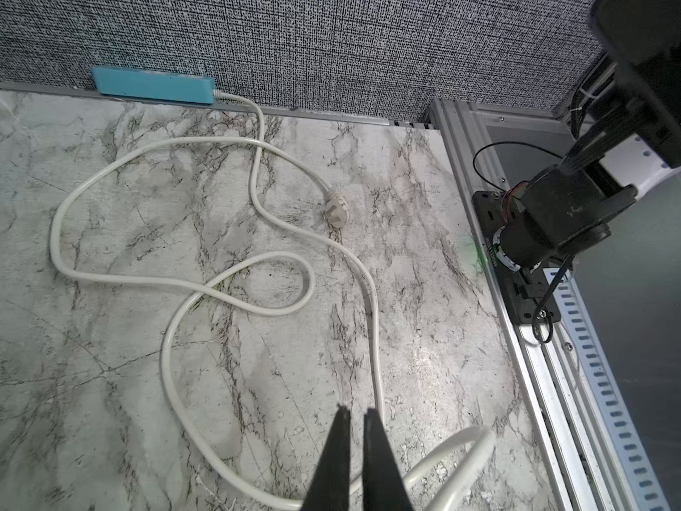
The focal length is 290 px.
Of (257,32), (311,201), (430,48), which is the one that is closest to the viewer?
(311,201)

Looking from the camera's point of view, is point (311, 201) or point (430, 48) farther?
point (430, 48)

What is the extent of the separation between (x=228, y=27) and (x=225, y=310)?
38.1cm

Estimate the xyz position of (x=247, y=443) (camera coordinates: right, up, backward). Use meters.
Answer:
(-0.084, -0.161, -0.261)

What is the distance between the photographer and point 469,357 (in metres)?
0.33

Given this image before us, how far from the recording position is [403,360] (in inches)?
12.44

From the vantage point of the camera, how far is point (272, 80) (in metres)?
0.49

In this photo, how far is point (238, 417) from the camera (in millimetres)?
269

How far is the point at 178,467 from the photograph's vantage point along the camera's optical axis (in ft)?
0.81

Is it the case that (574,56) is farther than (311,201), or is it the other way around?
(574,56)

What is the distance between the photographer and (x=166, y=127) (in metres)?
0.41

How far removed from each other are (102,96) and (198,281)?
0.33 m

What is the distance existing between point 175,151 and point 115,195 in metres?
0.09

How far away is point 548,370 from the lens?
338mm

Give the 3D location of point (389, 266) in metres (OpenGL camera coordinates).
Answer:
(0.064, -0.014, -0.366)

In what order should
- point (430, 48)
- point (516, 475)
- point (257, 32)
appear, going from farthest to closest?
point (430, 48), point (257, 32), point (516, 475)

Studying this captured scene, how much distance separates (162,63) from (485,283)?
568 millimetres

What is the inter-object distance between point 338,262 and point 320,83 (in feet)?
1.05

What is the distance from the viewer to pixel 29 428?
243mm

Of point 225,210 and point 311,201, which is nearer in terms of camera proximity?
point 225,210

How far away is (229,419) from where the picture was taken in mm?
267

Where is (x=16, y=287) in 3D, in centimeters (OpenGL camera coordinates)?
(-31.3, -2.9, -28.9)

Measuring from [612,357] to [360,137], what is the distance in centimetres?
45.3
